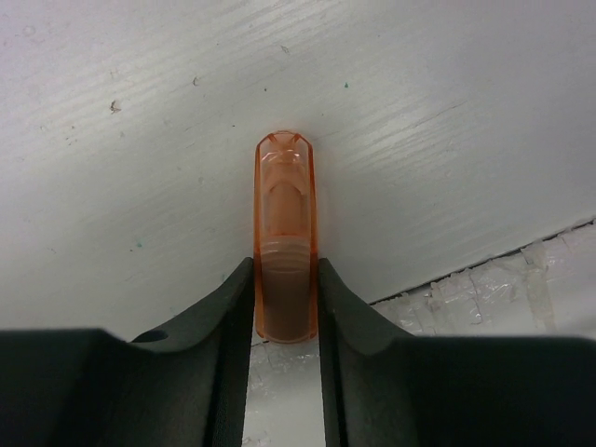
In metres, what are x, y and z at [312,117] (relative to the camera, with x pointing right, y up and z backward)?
(0.003, 0.039, -0.131)

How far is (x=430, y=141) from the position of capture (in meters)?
0.13

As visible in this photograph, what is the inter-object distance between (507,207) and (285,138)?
9.0 cm

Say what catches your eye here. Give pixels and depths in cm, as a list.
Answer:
- stubby translucent orange marker [286, 214]: 13.3 cm

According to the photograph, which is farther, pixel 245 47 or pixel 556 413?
pixel 245 47

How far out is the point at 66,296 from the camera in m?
0.16

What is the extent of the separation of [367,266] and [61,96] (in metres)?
0.13

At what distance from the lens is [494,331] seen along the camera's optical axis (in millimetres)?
154

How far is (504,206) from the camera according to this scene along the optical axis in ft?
0.46

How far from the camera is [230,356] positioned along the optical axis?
85mm

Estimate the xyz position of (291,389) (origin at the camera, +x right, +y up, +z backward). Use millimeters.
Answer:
(-5, -75, -166)

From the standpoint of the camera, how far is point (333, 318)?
0.287 feet

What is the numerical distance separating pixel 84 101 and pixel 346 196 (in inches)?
4.06

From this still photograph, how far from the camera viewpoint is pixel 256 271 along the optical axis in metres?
0.14

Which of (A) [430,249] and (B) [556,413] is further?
(A) [430,249]

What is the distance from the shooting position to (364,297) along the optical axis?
15.5 cm

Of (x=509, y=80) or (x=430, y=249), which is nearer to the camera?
(x=509, y=80)

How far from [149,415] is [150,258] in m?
0.11
